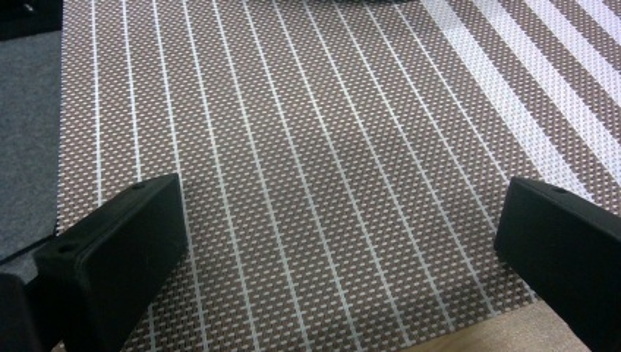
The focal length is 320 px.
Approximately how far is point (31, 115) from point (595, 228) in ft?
3.745

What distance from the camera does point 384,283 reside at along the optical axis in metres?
0.091

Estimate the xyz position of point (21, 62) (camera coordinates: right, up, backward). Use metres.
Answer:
(-0.850, 0.335, -0.928)

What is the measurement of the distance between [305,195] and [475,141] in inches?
2.49

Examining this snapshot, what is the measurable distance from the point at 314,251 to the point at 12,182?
98.6cm

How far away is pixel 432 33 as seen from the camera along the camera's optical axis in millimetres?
135

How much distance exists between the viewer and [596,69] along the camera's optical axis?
0.413ft

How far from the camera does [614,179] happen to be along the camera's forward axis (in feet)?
0.345

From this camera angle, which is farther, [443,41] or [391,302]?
[443,41]

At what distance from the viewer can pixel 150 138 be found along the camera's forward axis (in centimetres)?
11.3

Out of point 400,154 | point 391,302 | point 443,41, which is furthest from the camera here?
point 443,41

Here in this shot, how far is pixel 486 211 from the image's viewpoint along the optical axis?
0.100m

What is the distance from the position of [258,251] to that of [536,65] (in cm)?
13.0

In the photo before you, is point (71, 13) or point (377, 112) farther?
point (71, 13)

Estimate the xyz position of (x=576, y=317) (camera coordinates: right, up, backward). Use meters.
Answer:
(0.054, -0.028, -0.064)

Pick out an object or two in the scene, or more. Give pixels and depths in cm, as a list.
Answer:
- weave (330, 182): 10.5 cm

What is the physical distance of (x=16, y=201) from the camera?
0.745 m

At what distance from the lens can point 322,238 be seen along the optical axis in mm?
97
